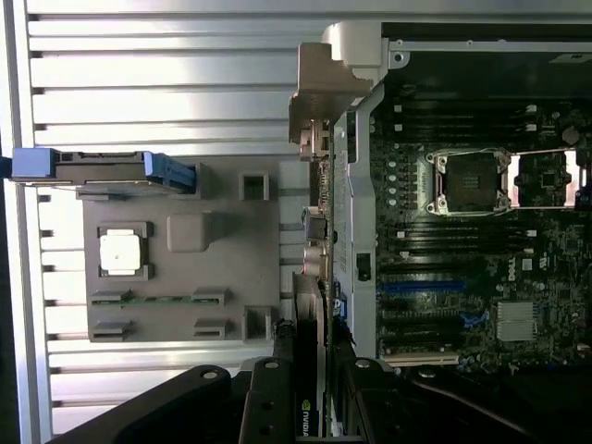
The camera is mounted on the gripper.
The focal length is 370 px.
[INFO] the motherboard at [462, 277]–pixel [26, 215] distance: 499 millimetres
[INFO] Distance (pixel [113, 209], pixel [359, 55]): 308 millimetres
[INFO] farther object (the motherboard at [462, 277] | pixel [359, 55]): The motherboard at [462, 277]
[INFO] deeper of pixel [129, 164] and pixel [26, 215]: Pixel [26, 215]
